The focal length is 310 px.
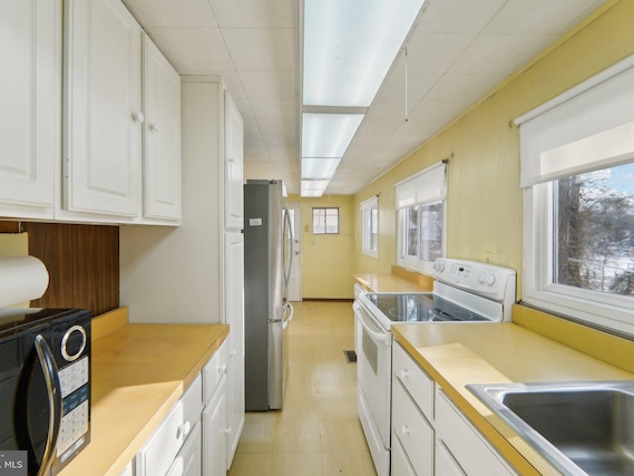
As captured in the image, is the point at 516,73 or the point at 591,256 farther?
the point at 516,73

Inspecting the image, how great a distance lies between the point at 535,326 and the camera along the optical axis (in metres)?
1.51

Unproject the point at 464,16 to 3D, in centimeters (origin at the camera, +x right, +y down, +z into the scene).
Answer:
(55, -83, 118)

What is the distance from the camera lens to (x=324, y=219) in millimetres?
6604

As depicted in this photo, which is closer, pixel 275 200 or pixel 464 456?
pixel 464 456

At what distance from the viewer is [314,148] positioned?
284cm

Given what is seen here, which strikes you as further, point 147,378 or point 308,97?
point 308,97

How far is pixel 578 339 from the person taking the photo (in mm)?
1274

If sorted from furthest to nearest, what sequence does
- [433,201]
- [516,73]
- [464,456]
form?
[433,201]
[516,73]
[464,456]

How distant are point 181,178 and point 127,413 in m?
1.15

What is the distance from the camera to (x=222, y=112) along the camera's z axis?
166cm

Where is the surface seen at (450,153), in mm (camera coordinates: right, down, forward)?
(1037, -659, 2435)

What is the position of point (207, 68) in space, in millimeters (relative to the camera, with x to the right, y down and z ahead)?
(-566, -875, 1573)

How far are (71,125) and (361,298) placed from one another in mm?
1878

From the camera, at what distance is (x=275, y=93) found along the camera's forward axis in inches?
72.9

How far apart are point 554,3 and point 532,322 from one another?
133 cm

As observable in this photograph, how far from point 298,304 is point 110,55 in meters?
5.50

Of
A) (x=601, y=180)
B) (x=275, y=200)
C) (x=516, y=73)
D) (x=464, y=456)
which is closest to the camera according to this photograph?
(x=464, y=456)

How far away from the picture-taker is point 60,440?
0.61 metres

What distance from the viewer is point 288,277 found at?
8.47 ft

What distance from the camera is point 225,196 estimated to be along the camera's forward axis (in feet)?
5.55

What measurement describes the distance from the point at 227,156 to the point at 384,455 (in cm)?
182

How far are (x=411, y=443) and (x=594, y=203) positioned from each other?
1278 millimetres
